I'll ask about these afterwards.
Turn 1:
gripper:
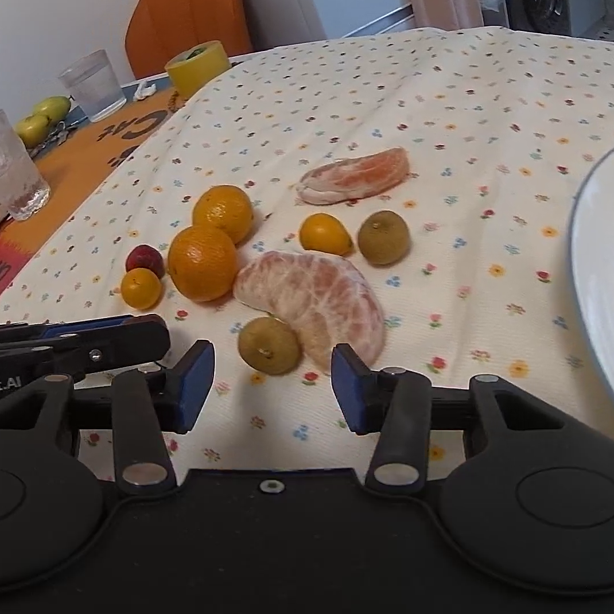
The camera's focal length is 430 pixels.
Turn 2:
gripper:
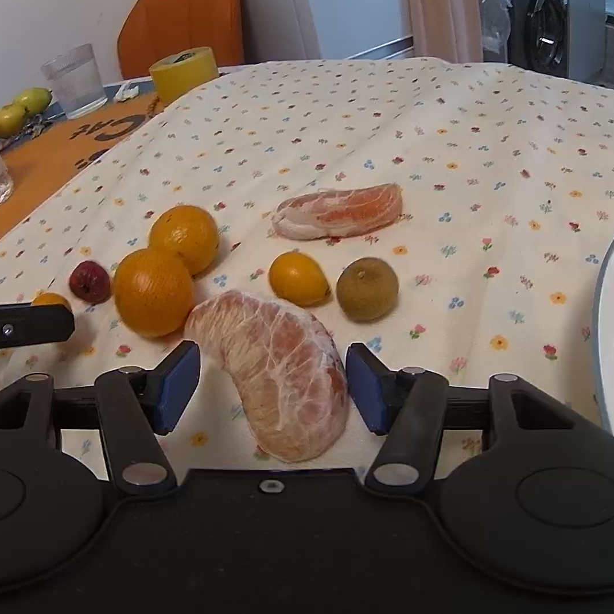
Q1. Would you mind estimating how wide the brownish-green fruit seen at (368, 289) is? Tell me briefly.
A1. Around 27 mm, I'd say.

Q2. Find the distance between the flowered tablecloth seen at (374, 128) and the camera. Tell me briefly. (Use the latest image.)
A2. 315 mm from the camera.

